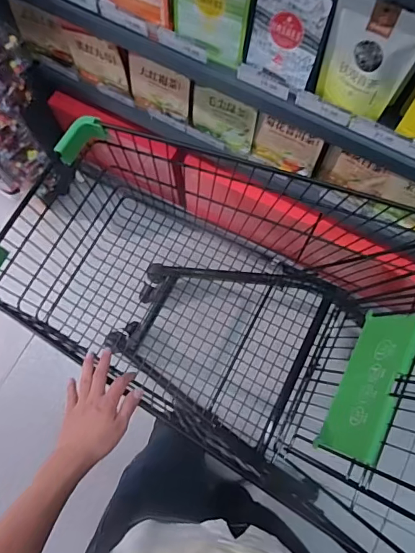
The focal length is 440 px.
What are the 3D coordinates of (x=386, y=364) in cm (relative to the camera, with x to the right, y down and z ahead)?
(29.7, 14.7, 71.1)

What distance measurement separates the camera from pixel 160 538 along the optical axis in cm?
42.5

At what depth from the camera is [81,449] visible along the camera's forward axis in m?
0.512

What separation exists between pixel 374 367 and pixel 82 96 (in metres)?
0.972

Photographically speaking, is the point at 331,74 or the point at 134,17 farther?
the point at 134,17

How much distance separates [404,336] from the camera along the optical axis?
70.5 centimetres

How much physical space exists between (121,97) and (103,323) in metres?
0.529

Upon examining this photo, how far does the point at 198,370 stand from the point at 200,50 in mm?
622

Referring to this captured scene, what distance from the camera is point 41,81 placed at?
1.143m

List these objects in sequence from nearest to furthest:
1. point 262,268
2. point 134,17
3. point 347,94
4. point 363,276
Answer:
point 347,94
point 134,17
point 363,276
point 262,268

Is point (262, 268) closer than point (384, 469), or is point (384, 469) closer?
point (384, 469)

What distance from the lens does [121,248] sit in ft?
3.216

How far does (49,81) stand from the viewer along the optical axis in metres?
1.148

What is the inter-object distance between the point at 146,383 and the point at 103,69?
2.277ft

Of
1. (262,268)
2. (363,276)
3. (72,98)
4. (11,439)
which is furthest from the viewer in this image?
(11,439)

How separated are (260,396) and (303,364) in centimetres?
12.9

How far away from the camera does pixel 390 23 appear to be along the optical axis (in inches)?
23.87

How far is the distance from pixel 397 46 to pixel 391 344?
457mm

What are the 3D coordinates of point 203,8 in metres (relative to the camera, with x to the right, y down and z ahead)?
(-0.006, -0.439, 0.735)

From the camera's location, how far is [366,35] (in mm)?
637

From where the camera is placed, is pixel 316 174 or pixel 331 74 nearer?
pixel 331 74

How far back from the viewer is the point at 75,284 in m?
0.946

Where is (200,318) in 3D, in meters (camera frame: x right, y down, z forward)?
(-0.014, 0.095, 0.969)
